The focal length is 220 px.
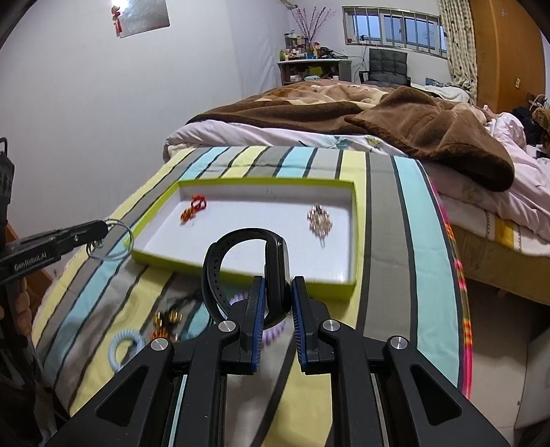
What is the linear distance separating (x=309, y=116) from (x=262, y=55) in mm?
1748

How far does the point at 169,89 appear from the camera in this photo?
1.174m

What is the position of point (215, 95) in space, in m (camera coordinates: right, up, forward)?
(-0.485, 1.044, 1.530)

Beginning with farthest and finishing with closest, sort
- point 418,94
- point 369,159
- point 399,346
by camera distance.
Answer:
point 418,94 → point 369,159 → point 399,346

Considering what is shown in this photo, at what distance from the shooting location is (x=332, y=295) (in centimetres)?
18.4

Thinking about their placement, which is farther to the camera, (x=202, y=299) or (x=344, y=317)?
(x=202, y=299)

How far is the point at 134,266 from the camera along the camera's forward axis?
9.92 inches

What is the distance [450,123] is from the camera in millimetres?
398

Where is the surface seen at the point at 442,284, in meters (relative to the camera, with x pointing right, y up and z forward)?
(0.169, -0.061, 0.170)

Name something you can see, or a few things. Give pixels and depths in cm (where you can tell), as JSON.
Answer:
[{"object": "gold brooch", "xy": [319, 219], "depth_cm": 26.6}, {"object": "blue coil", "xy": [125, 346], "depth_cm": 16.7}, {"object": "black band", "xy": [210, 274]}]

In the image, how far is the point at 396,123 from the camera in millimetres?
539

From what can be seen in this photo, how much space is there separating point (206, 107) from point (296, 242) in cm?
166.2

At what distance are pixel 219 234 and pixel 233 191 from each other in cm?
8.2

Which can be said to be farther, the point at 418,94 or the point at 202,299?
the point at 418,94

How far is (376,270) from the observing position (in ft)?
0.672

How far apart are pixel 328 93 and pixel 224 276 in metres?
1.146

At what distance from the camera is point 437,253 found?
197mm

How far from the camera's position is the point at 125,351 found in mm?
163
